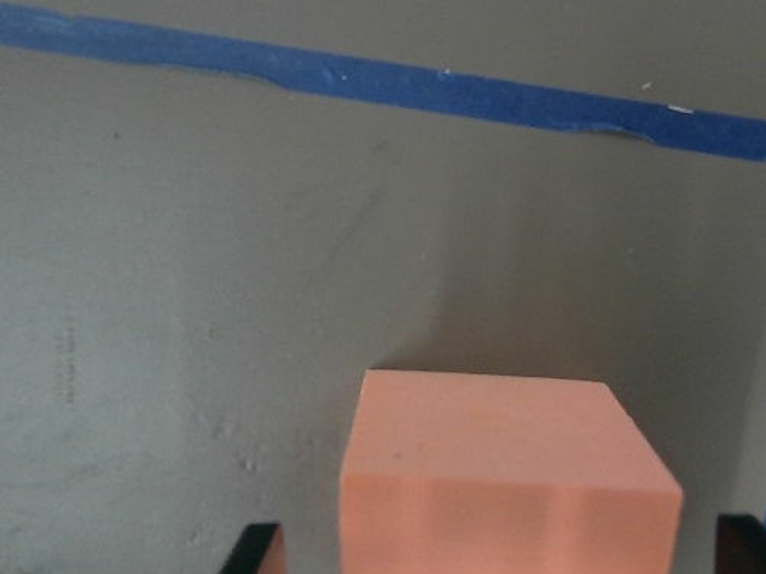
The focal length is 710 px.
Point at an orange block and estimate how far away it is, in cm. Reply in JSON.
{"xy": [511, 507], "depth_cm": 12.6}
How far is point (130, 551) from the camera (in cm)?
19.4
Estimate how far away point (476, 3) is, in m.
0.17
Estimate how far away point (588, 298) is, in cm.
18.1
